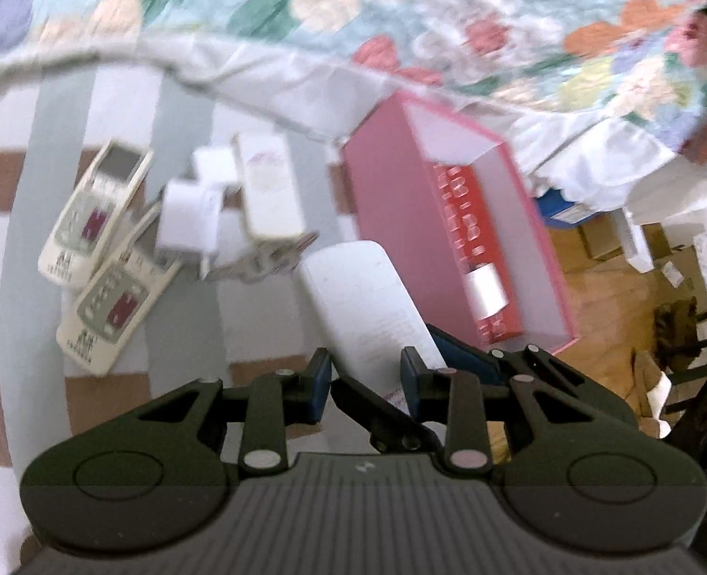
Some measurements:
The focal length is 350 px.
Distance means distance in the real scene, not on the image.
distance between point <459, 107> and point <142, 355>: 42 cm
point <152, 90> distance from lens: 27 cm
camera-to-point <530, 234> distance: 41 cm
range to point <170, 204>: 24 cm
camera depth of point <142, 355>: 23 cm
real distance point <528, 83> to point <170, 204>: 41 cm
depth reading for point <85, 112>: 23 cm
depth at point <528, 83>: 33 cm
